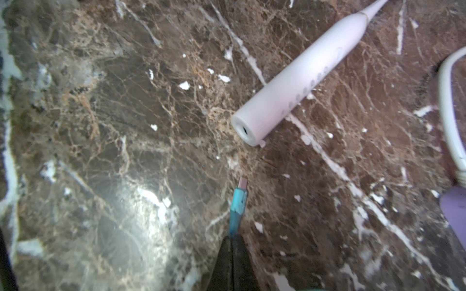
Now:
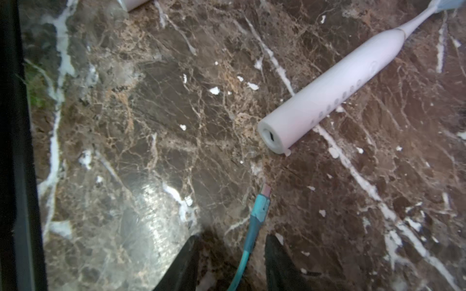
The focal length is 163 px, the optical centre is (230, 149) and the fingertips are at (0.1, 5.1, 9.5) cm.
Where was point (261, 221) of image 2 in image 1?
[240, 213]
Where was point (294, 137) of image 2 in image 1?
[266, 129]
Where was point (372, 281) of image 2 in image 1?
[343, 254]
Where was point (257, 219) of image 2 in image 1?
[236, 212]
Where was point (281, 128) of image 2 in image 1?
[253, 121]
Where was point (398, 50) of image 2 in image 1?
[362, 34]
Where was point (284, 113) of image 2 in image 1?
[255, 105]
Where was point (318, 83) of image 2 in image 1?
[288, 72]
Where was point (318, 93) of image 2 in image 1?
[288, 83]
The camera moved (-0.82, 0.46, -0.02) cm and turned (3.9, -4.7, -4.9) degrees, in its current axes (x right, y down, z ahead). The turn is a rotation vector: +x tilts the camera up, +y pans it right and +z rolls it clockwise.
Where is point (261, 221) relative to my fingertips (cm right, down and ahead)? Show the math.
Same point in image 1: (240, 213)
Lens distortion: small
Corrected for the turn = (240, 213) rotated by (-3.9, 4.7, 4.9) degrees = (248, 228)
Shift in x = 248 − 261 = -13 px
Pixels from centre = 248 − 230 = 18 px
Depth = (focal length × move right − pixels from centre × move ahead) ÷ shift = (163 × (-0.82) − 18 × (-0.02)) ÷ (-13) = (-133.66 − (-0.36)) ÷ (-13) = -133.3 ÷ (-13) = 10.3 cm
Right of the camera ≈ 1.9 cm
Down from the camera ≈ 4.2 cm
From the fingertips = (right, down, depth) − fingertips = (1.9, 4.2, 10.3) − (0.1, 5.1, 9.5) = (1.8, -0.9, 0.8) cm
Between the fingers? maybe
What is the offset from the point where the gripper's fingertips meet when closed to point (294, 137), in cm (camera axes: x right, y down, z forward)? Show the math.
Same point in image 1: (266, 129)
Lens distortion: small
Corrected for the turn = (266, 129) rotated by (-3.9, 4.7, 4.9) degrees = (281, 144)
Shift in x = 281 − 294 = -13 px
Pixels from centre = 281 − 230 = 51 px
Depth = (focal length × move right − pixels from centre × move ahead) ÷ shift = (163 × (-0.82) − 51 × (-0.02)) ÷ (-13) = (-133.66 − (-1.02)) ÷ (-13) = -132.64 ÷ (-13) = 10.2 cm
Right of the camera = (x − centre x) × depth ÷ focal length = (294 − 230) × 10.2 ÷ 163 = 4.0 cm
Down from the camera = (y − centre y) × depth ÷ focal length = (137 − 149) × 10.2 ÷ 163 = -0.8 cm
From the fingertips = (right, down, depth) − fingertips = (4.0, -0.8, 10.2) − (0.1, 5.1, 9.5) = (3.9, -5.9, 0.7) cm
Between the fingers? no
